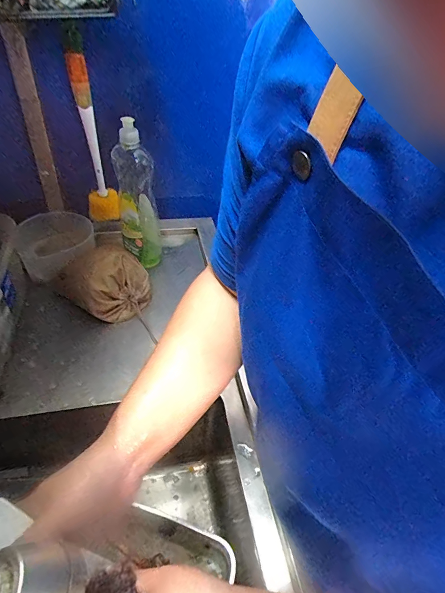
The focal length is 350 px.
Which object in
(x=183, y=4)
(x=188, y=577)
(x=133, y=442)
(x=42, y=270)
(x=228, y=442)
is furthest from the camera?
(x=228, y=442)

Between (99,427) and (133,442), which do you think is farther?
(99,427)

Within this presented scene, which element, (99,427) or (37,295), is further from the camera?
(37,295)

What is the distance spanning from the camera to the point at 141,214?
65.1 cm

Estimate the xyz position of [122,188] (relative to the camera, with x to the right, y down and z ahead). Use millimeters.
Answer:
(-183, -198, 643)

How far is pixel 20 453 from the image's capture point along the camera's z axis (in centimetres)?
51.0

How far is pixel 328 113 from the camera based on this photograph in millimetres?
178

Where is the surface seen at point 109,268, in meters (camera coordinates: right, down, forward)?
(-0.192, -0.047, 0.594)

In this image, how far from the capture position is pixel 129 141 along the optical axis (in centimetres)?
57.9

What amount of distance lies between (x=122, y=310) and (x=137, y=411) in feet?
1.051

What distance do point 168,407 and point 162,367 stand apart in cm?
3.8

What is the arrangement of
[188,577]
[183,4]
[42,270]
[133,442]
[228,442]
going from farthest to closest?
[228,442] → [42,270] → [183,4] → [133,442] → [188,577]

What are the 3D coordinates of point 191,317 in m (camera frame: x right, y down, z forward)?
(-0.031, 0.021, 0.360)

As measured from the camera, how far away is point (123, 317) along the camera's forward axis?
0.619 metres

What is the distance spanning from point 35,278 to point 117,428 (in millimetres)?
415

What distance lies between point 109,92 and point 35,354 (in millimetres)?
443

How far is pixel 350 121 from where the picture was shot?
0.558 ft

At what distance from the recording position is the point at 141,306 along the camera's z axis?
0.638 m

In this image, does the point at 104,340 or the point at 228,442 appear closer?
the point at 104,340

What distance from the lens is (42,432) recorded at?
50.1cm

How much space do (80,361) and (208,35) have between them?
0.551 metres

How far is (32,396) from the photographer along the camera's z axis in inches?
19.53

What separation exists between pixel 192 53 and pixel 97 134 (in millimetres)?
225
